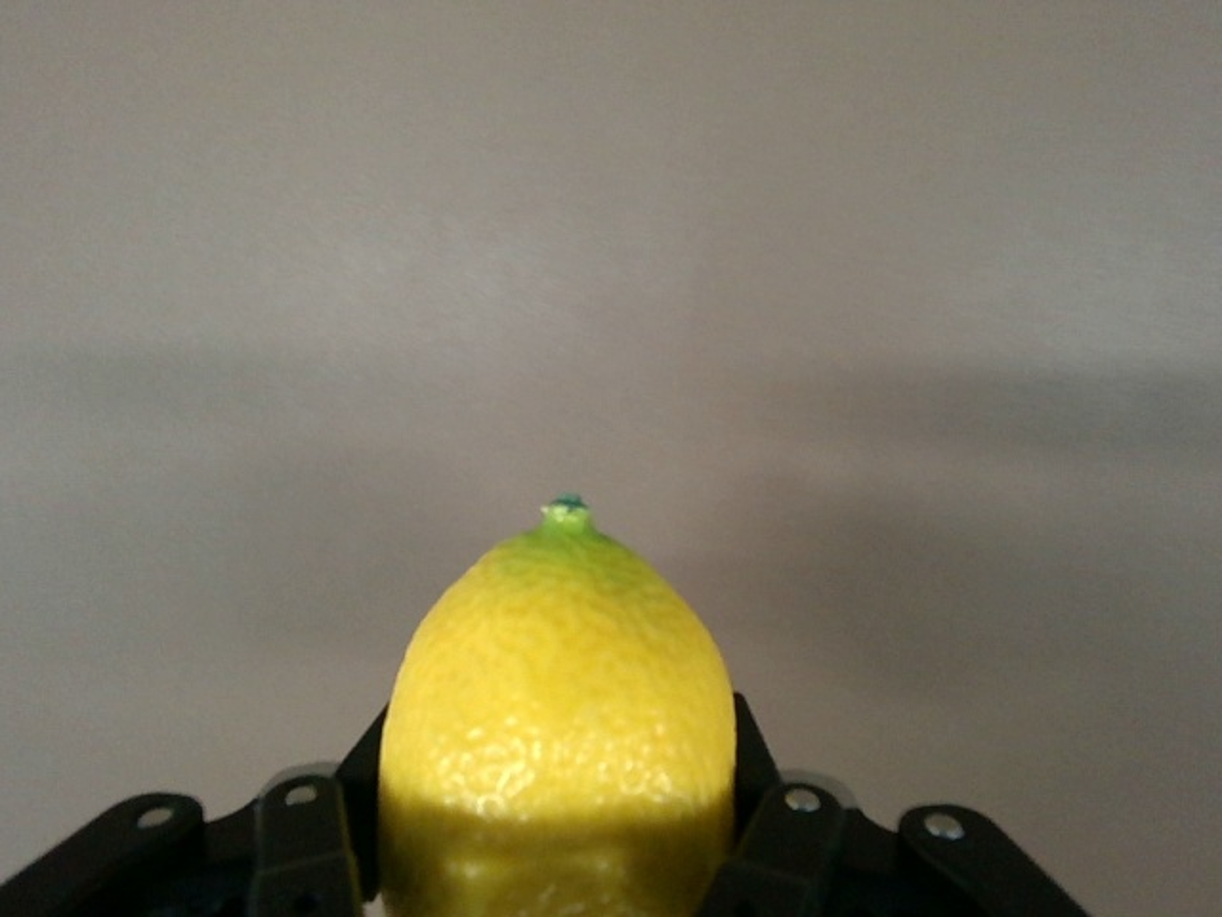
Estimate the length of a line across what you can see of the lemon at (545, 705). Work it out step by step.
Physical size ≈ 5.7 cm
Edges: (390, 705), (732, 705)
Size in the image = 732 - 390 = 342 px
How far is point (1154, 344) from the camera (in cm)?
27.5
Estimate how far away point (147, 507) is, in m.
0.341
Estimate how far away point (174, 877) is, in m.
0.101
